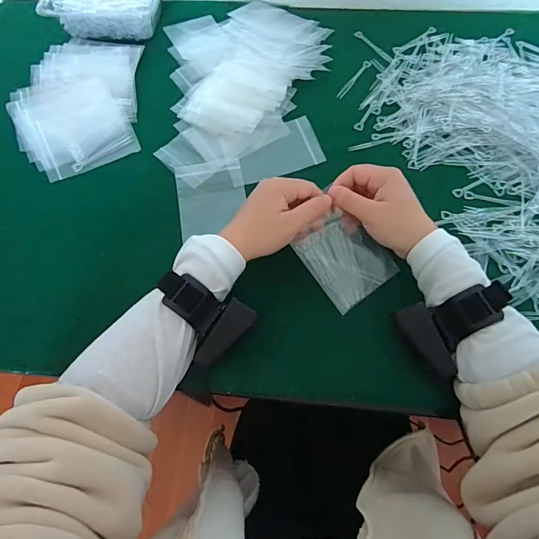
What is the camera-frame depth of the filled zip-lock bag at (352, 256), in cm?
40.3
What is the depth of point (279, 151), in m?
0.49
